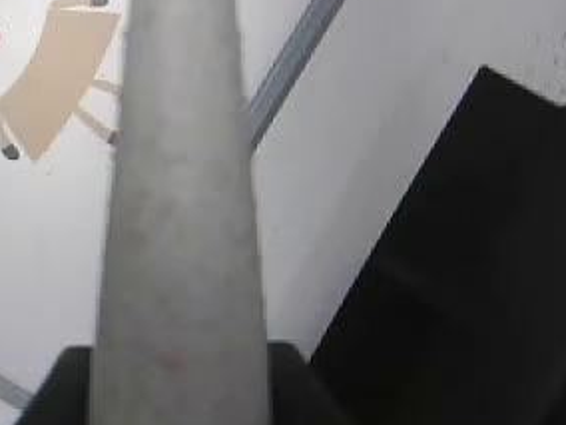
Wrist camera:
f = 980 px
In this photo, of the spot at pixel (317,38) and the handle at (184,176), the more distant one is the spot at pixel (317,38).
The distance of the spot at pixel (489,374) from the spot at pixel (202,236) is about one hundred ninety-nine millimetres.
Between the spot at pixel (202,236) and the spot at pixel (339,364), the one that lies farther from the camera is the spot at pixel (339,364).
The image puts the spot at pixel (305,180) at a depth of three hundred forty-eight millimetres.
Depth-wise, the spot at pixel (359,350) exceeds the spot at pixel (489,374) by seventy-four millimetres.
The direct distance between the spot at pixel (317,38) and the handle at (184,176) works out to two hundred fifty-two millimetres.
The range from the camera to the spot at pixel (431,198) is three hundred forty-eight millimetres.
